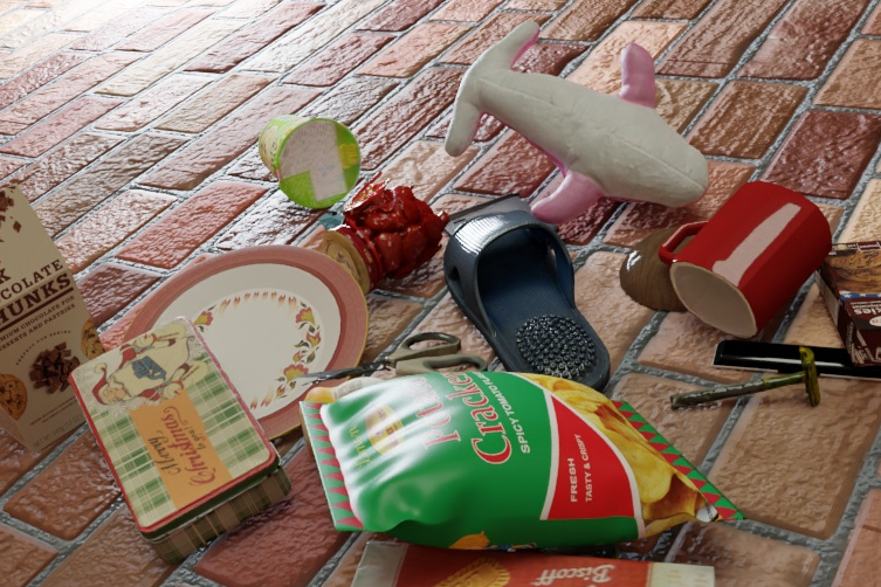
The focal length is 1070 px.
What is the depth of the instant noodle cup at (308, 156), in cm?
119.3
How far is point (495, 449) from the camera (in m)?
0.67
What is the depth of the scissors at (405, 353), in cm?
88.4
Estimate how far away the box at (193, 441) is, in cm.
84.0
